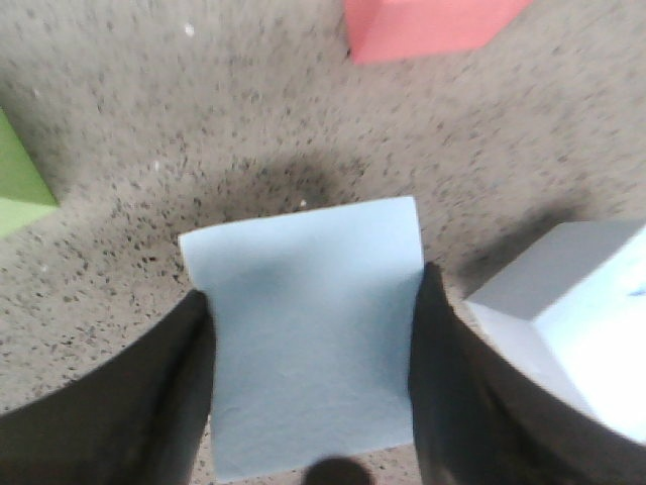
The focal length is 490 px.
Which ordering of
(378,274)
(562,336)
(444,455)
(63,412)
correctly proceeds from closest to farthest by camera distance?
(63,412) → (444,455) → (378,274) → (562,336)

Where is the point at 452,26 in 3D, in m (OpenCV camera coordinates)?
(0.051, -0.076, 0.197)

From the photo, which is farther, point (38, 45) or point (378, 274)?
point (38, 45)

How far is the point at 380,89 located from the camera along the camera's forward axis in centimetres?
22.6

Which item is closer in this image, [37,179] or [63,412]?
[63,412]

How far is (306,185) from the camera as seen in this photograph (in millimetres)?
221

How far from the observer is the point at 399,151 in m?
0.227

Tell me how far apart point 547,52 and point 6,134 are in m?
0.238

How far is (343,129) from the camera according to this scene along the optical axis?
224 millimetres

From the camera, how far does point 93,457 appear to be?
0.063 metres

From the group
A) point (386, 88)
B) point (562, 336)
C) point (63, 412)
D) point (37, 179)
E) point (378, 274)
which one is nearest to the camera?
point (63, 412)

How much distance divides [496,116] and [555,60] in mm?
40

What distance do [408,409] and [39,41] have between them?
20.4 centimetres

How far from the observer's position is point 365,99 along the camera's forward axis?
22.5 cm

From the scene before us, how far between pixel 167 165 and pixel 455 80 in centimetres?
13.6

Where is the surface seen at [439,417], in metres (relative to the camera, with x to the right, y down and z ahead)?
(0.022, 0.038, 0.096)

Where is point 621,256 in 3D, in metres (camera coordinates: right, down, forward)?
(0.103, 0.012, 0.173)

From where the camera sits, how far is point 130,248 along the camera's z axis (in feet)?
0.693

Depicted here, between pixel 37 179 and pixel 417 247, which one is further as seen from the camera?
pixel 37 179

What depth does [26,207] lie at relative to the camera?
18.5 cm

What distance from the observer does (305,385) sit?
0.118m

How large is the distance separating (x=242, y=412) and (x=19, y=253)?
142 millimetres

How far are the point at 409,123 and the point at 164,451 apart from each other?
7.04 inches
